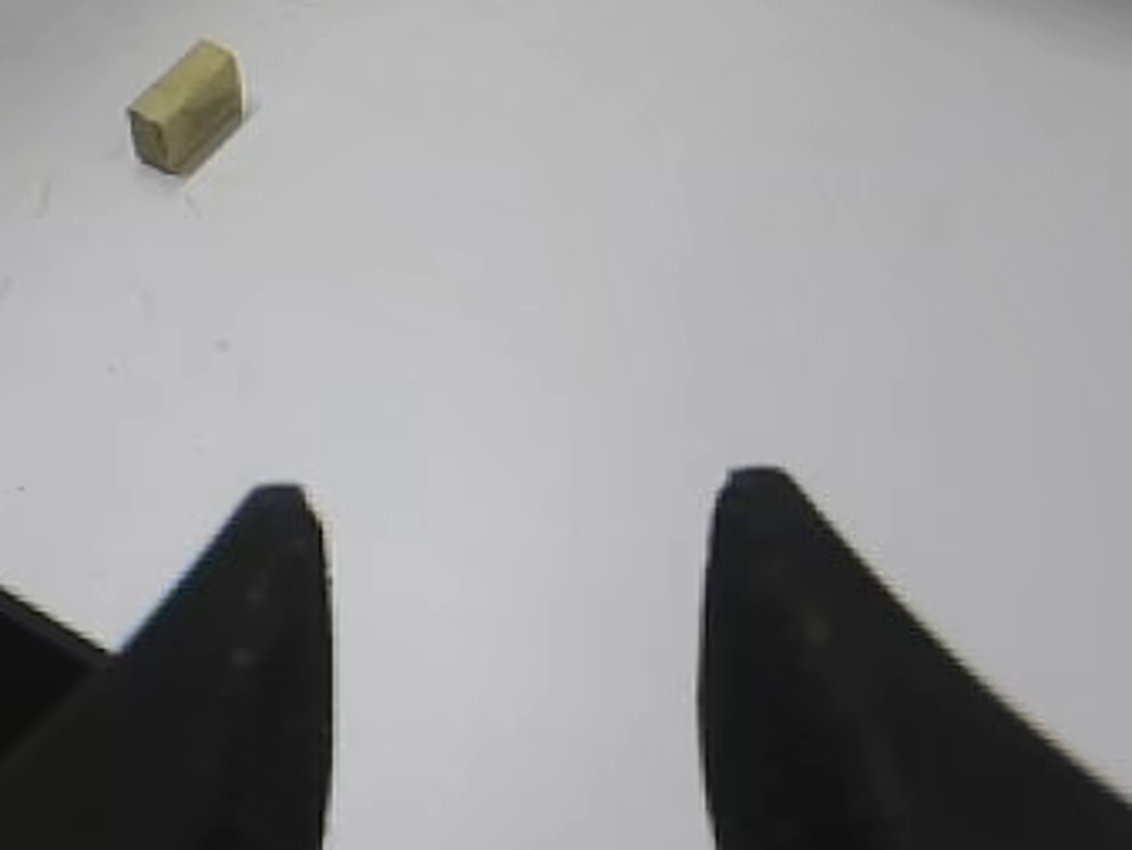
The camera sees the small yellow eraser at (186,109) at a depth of 43.4 centimetres.
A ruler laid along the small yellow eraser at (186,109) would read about 3.6 centimetres.
